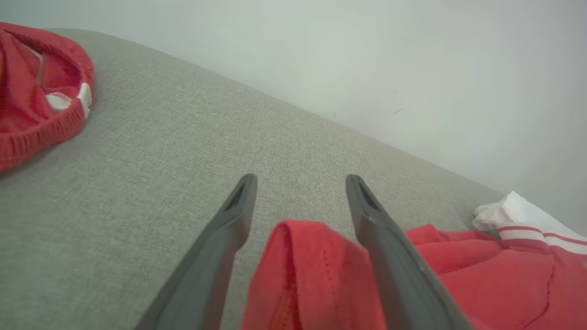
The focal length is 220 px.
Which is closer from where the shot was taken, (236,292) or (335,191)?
(236,292)

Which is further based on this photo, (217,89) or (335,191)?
(217,89)

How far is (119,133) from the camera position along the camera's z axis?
17.2 centimetres

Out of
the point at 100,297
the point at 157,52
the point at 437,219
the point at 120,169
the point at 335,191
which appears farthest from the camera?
the point at 157,52

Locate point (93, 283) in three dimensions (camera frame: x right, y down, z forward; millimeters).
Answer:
(-104, 56, 109)

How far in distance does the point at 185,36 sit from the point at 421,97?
503 mm

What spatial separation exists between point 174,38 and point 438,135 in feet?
2.04

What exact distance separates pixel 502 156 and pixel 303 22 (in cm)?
58.5

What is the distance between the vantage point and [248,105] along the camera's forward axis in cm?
27.0

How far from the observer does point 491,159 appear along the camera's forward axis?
55.5 centimetres

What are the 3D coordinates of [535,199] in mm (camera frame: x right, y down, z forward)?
(720, 74, 625)

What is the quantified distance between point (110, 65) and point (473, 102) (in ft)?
2.08

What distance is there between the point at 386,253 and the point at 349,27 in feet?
1.47

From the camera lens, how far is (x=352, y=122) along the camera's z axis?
522 millimetres

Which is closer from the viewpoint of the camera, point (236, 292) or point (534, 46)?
point (236, 292)

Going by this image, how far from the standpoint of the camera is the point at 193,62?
0.46 metres

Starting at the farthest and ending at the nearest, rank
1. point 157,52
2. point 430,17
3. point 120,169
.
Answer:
point 430,17
point 157,52
point 120,169

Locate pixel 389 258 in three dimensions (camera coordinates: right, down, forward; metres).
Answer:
(0.030, 0.026, 0.068)

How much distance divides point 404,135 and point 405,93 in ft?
0.35

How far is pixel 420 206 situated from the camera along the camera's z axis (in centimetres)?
25.5

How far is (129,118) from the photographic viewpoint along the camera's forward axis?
0.19 meters

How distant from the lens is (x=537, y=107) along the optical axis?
1.503 feet

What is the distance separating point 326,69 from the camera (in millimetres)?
450
